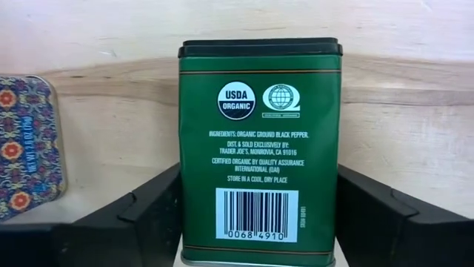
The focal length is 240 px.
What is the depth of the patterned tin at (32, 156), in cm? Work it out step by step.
True span ≈ 6.3 cm
Edge pixels: (32, 76), (32, 208)
Apparent span = 208 - 76 = 132 px
Distance = focal length · true span / apparent span = 240 · 6.3 / 132 = 11.5 cm
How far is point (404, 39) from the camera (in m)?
0.109
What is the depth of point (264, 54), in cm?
7.8
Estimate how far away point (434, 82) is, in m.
0.109
